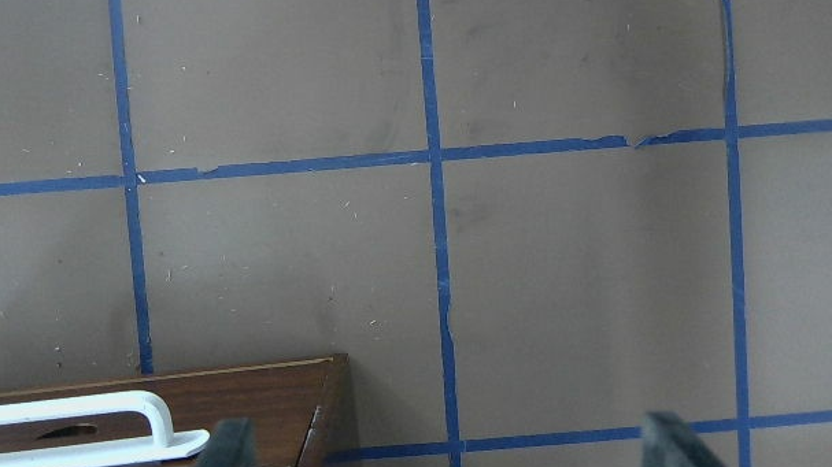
What translation, sideways and vertical only, points the jaws at the white handle seen at (x=166, y=445)? Left 6.0 in and down 4.5 in.
Determine if the end effector, advanced 3 in along its pointing direction, would still be short of the white handle seen at (x=166, y=445). True or false? True.
